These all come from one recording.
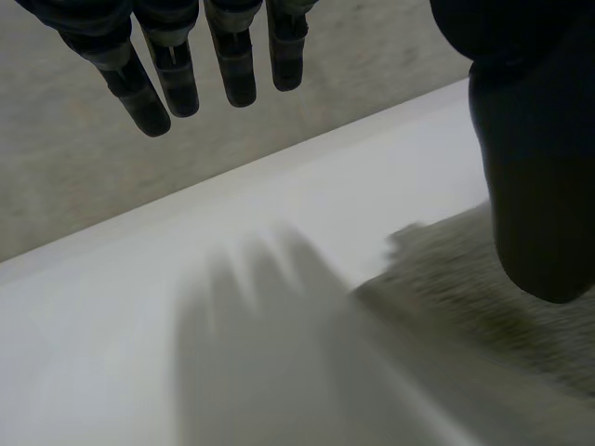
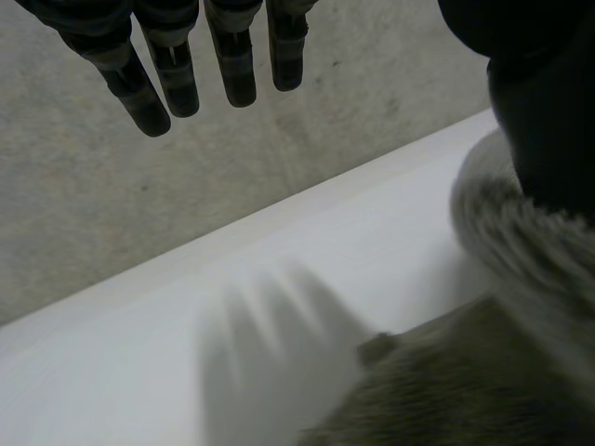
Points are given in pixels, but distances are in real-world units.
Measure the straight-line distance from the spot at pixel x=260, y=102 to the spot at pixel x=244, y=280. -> 13 inches.
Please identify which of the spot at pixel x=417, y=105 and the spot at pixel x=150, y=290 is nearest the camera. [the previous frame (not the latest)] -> The spot at pixel x=150, y=290.
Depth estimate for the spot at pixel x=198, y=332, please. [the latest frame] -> 11 inches.
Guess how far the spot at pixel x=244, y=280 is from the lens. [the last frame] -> 13 inches.
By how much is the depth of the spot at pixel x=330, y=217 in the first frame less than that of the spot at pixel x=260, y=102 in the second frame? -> 10 inches.
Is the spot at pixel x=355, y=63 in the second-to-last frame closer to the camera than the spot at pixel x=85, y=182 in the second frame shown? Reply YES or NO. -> NO.
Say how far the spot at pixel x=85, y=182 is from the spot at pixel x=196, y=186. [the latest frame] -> 6 inches.
